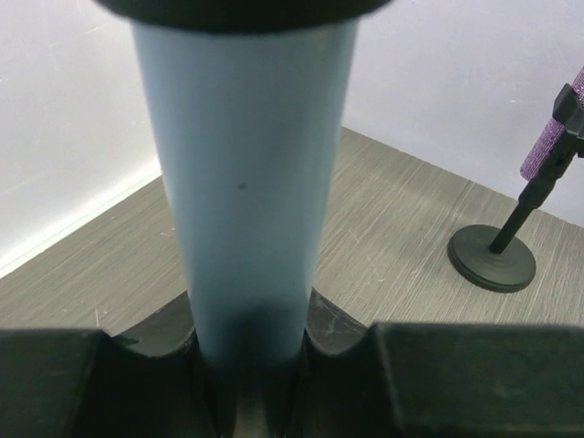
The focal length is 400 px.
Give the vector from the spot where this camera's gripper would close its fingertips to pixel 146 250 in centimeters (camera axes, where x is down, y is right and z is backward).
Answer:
(2.5, -18.7, -38.2)

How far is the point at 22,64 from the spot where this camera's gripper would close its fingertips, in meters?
0.442

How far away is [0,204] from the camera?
466mm

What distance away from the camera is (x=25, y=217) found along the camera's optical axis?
0.501 meters

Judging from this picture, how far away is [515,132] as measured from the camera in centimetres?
63.5

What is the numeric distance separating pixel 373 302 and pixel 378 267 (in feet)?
0.186

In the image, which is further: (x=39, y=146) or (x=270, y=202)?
(x=39, y=146)

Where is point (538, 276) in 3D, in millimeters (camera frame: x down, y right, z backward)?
(77, 327, -548)

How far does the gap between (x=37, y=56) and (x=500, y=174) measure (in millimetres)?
691

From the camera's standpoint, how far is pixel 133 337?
2.90 inches

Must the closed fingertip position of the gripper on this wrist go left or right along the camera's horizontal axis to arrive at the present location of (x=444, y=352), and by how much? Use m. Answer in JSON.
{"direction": "right", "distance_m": 0.028}

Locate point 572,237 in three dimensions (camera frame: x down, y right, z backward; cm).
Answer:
(2.8, 40.9, -60.7)

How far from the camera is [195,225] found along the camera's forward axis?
0.052 metres

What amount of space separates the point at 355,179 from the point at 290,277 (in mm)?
621

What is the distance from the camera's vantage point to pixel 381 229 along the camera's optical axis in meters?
0.591

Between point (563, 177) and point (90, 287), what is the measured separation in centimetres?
70.2

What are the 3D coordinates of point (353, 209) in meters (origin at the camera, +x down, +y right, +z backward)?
(-0.015, 0.093, -0.616)

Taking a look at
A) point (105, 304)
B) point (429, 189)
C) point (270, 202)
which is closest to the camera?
point (270, 202)

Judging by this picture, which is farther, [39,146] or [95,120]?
[95,120]

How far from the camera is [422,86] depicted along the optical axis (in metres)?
0.678

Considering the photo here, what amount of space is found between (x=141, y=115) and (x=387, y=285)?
43.6 centimetres

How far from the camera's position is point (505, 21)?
1.848ft

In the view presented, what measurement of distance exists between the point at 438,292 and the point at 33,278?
1.717 feet

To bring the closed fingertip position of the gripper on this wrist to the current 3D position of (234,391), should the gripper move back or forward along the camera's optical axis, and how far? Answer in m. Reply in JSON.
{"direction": "back", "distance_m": 0.070}

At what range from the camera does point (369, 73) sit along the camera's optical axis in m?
0.722

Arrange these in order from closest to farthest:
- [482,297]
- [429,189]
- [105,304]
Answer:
1. [105,304]
2. [482,297]
3. [429,189]

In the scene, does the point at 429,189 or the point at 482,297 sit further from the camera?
the point at 429,189
